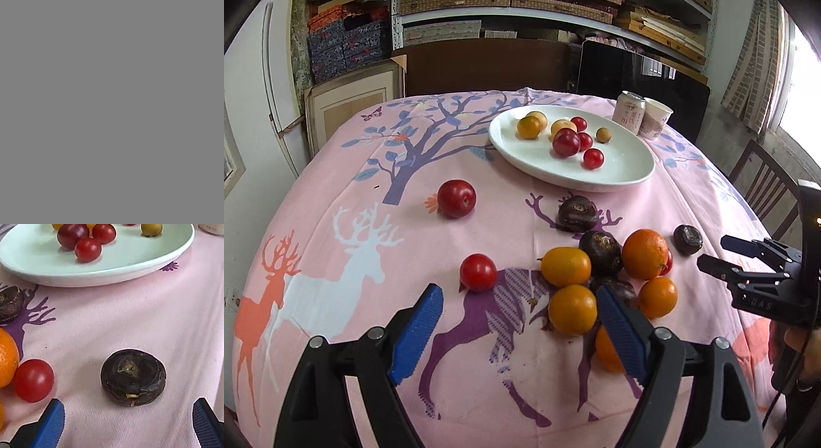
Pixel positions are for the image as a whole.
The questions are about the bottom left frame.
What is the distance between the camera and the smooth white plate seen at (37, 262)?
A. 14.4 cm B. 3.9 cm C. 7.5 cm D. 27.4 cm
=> D. 27.4 cm
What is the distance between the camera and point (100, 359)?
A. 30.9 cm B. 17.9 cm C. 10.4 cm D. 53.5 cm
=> B. 17.9 cm
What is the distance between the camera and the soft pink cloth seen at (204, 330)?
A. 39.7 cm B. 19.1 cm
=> B. 19.1 cm
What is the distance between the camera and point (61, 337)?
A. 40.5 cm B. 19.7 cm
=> B. 19.7 cm
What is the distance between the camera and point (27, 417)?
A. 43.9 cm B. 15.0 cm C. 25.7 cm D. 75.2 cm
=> B. 15.0 cm
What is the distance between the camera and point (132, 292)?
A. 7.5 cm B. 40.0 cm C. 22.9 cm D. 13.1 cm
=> C. 22.9 cm
